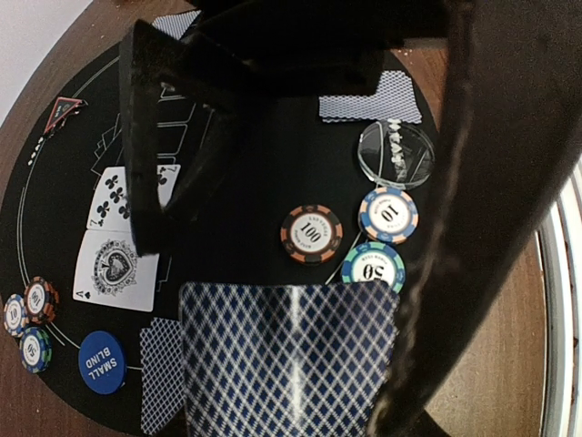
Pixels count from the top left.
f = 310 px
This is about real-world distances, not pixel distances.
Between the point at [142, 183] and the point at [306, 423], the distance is 0.08 m.
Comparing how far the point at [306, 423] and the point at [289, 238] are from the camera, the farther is the point at [289, 238].
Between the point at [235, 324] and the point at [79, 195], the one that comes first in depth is the point at [235, 324].
